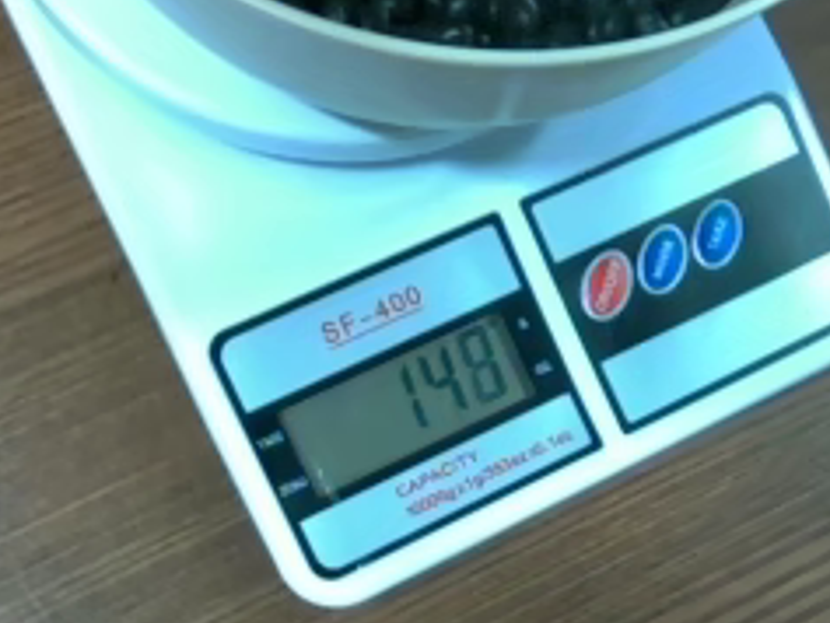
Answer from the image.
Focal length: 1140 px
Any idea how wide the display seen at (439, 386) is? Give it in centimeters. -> 2.0
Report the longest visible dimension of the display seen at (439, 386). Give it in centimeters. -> 5.1
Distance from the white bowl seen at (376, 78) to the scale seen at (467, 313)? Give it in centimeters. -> 7.4
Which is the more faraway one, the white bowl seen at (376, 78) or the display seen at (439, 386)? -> display
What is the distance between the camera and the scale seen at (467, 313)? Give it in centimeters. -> 24.2
